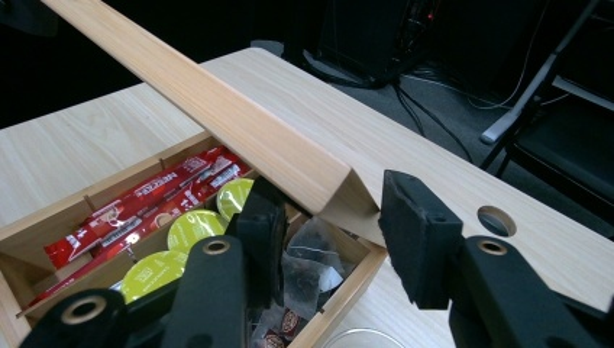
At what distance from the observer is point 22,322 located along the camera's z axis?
0.649 feet

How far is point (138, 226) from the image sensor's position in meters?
0.260

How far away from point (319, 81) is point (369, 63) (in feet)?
4.194

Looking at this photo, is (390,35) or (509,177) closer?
(509,177)

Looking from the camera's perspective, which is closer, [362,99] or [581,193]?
[581,193]

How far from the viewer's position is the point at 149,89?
0.519m

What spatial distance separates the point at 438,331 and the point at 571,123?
106.6 cm

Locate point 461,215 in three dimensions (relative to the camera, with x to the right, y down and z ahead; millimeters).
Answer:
(201, 54, 407)

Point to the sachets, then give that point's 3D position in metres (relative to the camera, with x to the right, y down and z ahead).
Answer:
[136,199], at (-0.144, 0.022, 0.266)

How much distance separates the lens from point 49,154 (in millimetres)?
390

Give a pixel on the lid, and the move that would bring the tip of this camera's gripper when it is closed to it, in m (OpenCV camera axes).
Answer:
[217, 102], offset (-0.033, -0.026, -0.028)

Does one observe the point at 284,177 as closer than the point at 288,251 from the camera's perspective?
Yes

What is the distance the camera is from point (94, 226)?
0.802ft

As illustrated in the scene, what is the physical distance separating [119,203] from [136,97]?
293 millimetres

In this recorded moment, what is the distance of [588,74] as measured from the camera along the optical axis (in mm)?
1595

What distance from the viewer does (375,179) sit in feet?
1.420

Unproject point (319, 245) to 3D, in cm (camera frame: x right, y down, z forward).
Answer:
(1.1, 6.1, 26.5)

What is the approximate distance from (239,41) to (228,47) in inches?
3.07

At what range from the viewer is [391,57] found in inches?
68.41
